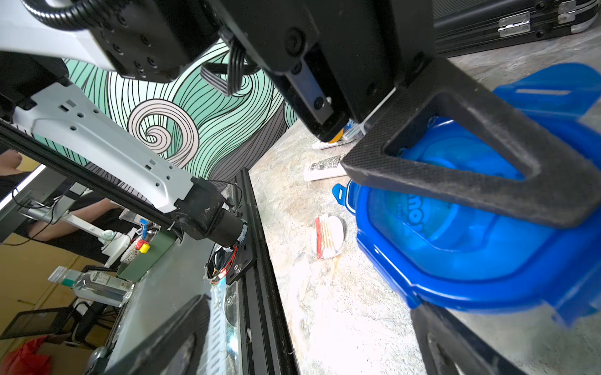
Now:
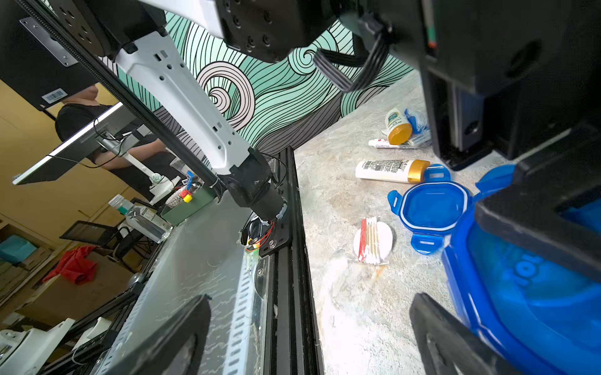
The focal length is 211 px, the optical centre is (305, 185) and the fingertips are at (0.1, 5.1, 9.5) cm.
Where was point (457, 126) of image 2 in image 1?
[307, 104]
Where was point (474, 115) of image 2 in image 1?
[315, 93]
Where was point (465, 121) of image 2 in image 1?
[310, 99]
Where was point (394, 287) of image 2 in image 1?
[351, 273]
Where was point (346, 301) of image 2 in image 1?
[312, 300]
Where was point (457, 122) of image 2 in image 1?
[306, 101]
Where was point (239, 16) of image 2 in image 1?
[119, 43]
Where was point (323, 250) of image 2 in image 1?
[286, 258]
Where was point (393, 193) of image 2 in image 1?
[337, 186]
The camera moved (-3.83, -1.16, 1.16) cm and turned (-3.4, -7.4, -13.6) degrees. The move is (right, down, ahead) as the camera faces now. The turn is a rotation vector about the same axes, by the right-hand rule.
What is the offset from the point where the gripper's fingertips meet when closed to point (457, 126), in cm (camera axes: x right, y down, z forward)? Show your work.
In image 1: (307, 104)
Lens distortion: small
Without the rotation = (307, 104) rotated by (3.4, 7.4, 13.6) degrees = (356, 94)
Parallax in x = 356 - 457 = -101 px
Pixels from centre = 356 - 305 = 51 px
Depth = (focal length * move right - pixels from centre * move ahead) / parallax = (211 * (-3.83) - 51 * 1.16) / (-101) = (-808.13 - 59.16) / (-101) = -867.29 / (-101) = 8.6 cm
Right of the camera ~ 6.1 cm
Down from the camera ~ -2.2 cm
From the fingertips = (right, down, depth) - fingertips = (6.1, -2.2, 8.6) - (0.1, 5.1, 9.5) = (6.0, -7.3, -0.9) cm
Between the fingers? no
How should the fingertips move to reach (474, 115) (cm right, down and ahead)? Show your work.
In image 1: (315, 93)
Lens distortion: small
Without the rotation = (315, 93) rotated by (3.4, 7.4, 13.6) degrees = (367, 84)
Parallax in x = 367 - 474 = -107 px
Pixels from centre = 367 - 305 = 62 px
Depth = (focal length * move right - pixels from centre * move ahead) / parallax = (211 * (-3.83) - 62 * 1.16) / (-107) = (-808.13 - 71.92) / (-107) = -880.05 / (-107) = 8.2 cm
Right of the camera ~ 6.6 cm
Down from the camera ~ -2.5 cm
From the fingertips = (right, down, depth) - fingertips = (6.6, -2.5, 8.2) - (0.1, 5.1, 9.5) = (6.5, -7.6, -1.3) cm
Between the fingers? no
